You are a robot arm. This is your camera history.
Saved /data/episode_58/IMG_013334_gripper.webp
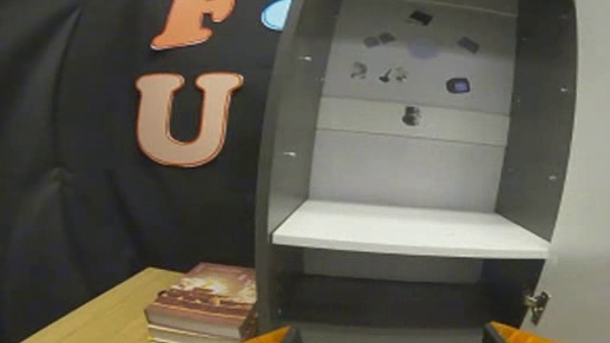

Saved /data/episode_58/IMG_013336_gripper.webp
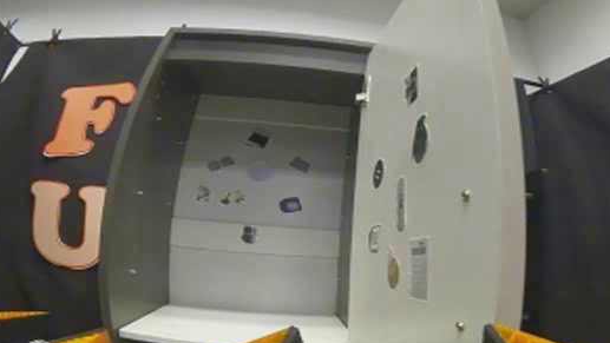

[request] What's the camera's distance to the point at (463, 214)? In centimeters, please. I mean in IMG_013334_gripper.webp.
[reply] 68.3
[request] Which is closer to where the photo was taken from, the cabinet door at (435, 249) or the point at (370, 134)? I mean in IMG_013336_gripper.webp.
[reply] cabinet door at (435, 249)
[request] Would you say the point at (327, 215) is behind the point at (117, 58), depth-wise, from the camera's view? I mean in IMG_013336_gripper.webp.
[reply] nope
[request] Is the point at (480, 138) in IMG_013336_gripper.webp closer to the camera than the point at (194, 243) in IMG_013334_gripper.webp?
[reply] yep
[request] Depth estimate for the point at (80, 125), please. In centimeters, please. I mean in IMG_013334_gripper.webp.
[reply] 102.2
